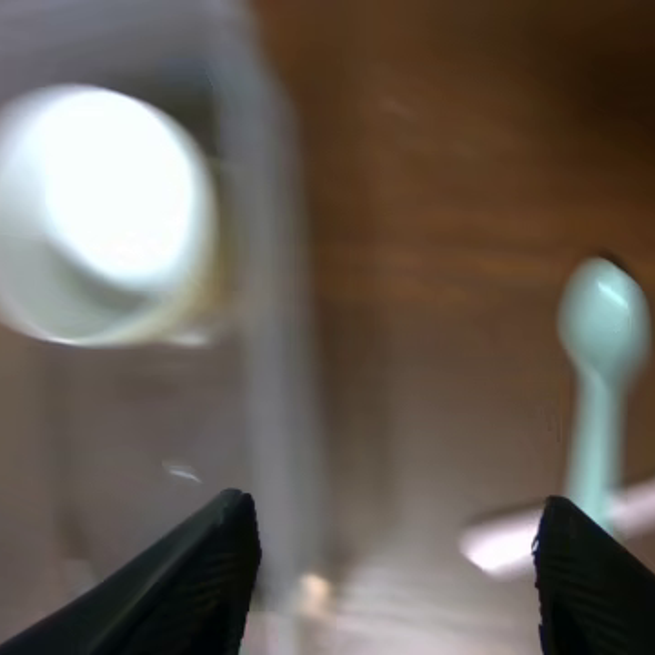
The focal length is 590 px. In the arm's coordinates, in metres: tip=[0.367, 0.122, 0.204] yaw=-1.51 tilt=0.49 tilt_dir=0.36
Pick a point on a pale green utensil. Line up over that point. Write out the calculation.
Pale green utensil: pixel (603, 319)
Spot straight below the gripper: (454, 409)
Gap right in the image ≈ 0.075 m
Gap up in the image ≈ 0.047 m
Image right, in the arm's axes = (cos(yaw), sin(yaw)) = (cos(-1.51), sin(-1.51)) = (0.061, -0.998)
Image up, in the arm's axes = (-sin(yaw), cos(yaw)) = (0.998, 0.061)
Move = gap right × image right + gap up × image up = 0.075 × (0.061, -0.998) + 0.047 × (0.998, 0.061) = (0.051, -0.072) m
New position = tip + move = (0.367, 0.122) + (0.051, -0.072) = (0.418, 0.050) m
Length of the move = √(0.051² + (-0.072)²) = 0.088 m
Lined up before moving (within 0.02 m)? 0.088 ≥ 0.02, so no
